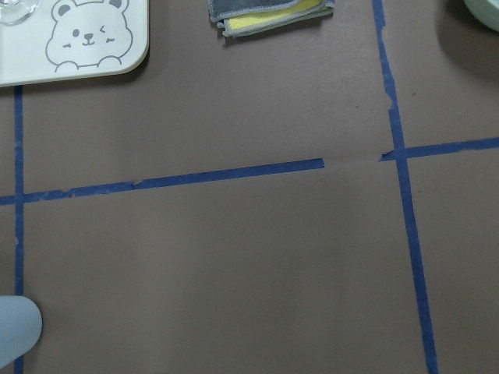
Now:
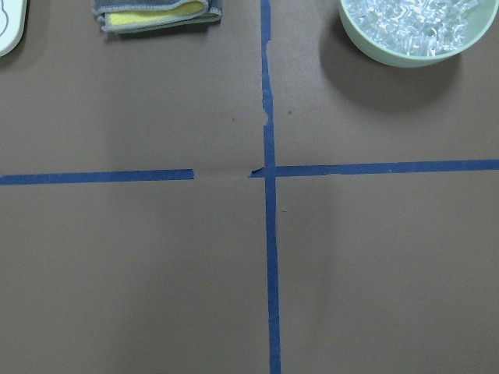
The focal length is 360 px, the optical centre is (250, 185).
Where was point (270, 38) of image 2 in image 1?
[384, 24]
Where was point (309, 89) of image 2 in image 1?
[431, 69]
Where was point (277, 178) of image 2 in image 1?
[408, 160]
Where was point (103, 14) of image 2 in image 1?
[222, 20]
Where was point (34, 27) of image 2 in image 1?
[156, 40]
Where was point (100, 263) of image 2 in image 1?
[244, 254]
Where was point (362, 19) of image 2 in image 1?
out of view
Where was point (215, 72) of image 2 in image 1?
[333, 62]
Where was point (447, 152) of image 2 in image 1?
out of view
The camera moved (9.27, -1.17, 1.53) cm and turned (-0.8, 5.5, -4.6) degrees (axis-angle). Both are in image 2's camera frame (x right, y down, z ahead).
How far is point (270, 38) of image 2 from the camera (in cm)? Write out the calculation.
In image 1: (384, 24)
Lens distortion: small
With the camera's turn undone = (384, 24) rotated by (0.8, -5.5, 4.6) degrees = (359, 33)
Shift in x = 359 - 270 = 89 px
Pixels from centre = 359 - 250 = 109 px
Depth = (focal length * move right - pixels from centre * move ahead) / shift = (360 * 9.27 - 109 * 1.53) / 89 = (3337.2 - 166.77) / 89 = 3170.43 / 89 = 35.6 cm
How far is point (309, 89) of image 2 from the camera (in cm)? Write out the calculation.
In image 1: (431, 69)
Lens distortion: small
With the camera's turn undone = (431, 69) rotated by (0.8, -5.5, 4.6) degrees = (399, 82)
Shift in x = 399 - 309 = 90 px
Pixels from centre = 399 - 250 = 149 px
Depth = (focal length * move right - pixels from centre * move ahead) / shift = (360 * 9.27 - 149 * 1.53) / 90 = (3337.2 - 227.97) / 90 = 3109.23 / 90 = 34.5 cm
